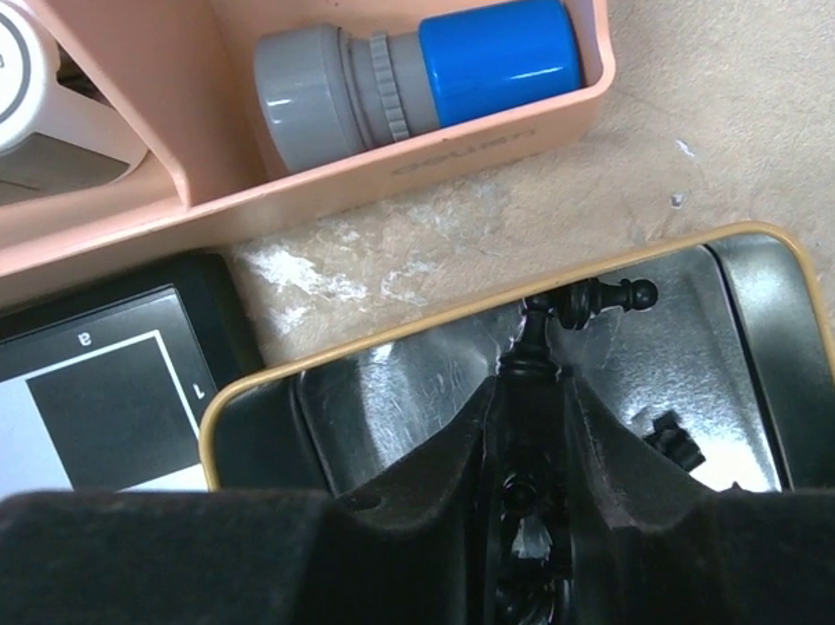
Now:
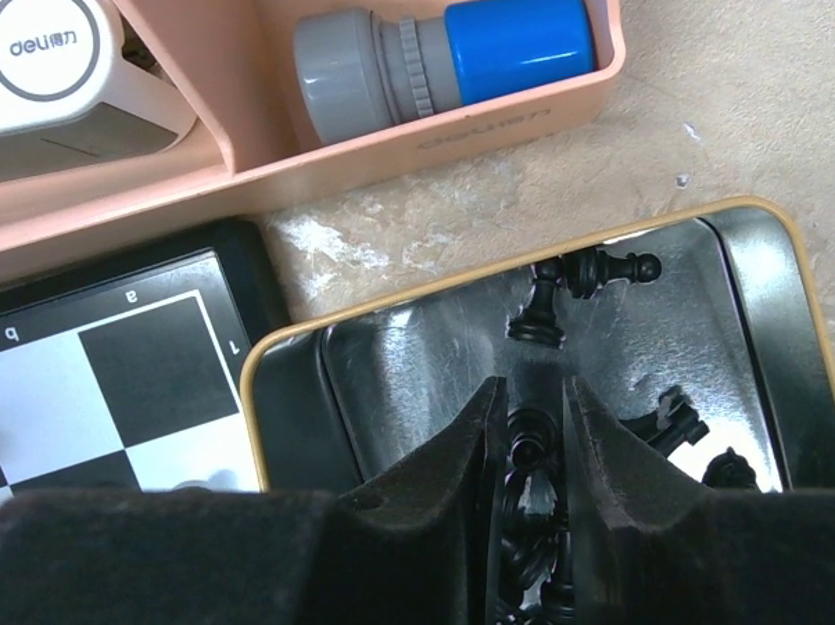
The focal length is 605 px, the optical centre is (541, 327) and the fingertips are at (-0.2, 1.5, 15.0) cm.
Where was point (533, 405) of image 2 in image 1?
[527, 443]
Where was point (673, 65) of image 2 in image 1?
[664, 79]
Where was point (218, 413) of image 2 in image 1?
[183, 463]
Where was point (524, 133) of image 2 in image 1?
[508, 154]
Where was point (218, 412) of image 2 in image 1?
[183, 462]
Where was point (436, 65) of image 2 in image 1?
[410, 85]
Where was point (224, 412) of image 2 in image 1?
[188, 461]
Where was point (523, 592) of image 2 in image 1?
out of view
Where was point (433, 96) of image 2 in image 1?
[408, 117]
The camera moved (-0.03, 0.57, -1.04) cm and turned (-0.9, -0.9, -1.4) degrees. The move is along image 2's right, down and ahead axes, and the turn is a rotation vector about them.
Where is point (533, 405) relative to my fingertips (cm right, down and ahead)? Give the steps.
Same point in image 1: (527, 443)
Lens distortion: small
With the camera's turn undone = (527, 443) rotated by (0.9, 0.9, 1.4) degrees = (534, 433)
Shift in y = 433 - 405 = 28 px
Pixels from centre = 433 - 327 = 106 px
Depth = (focal length * move down - pixels from centre * move ahead) / shift = (605 * 0.57 - 106 * (-1.04)) / 28 = (344.85 - (-110.24)) / 28 = 455.09 / 28 = 16.3 cm
Right of the camera = (x - centre x) * depth / focal length = (533 - 541) * 16.3 / 605 = -0.2 cm
Down from the camera = (y - centre y) * depth / focal length = (405 - 327) * 16.3 / 605 = 2.1 cm
From the fingertips = (right, down, depth) - fingertips = (-0.2, 2.1, 16.3) - (-0.2, 1.5, 15.0) = (0.0, 0.6, 1.3) cm
Between the fingers? maybe
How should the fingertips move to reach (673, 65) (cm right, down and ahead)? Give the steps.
Same point in image 1: (664, 79)
Lens distortion: small
With the camera's turn undone = (664, 79) rotated by (0.9, 0.9, 1.4) degrees = (681, 70)
Shift in x = 681 - 673 = 8 px, too small to triangulate
Depth ~ 16.1 cm
Right of the camera = (x - centre x) * depth / focal length = (673 - 541) * 16.1 / 605 = 3.5 cm
Down from the camera = (y - centre y) * depth / focal length = (65 - 327) * 16.1 / 605 = -7.0 cm
From the fingertips = (right, down, depth) - fingertips = (3.5, -7.0, 16.1) - (-0.2, 1.5, 15.0) = (3.7, -8.5, 1.1) cm
Between the fingers? no
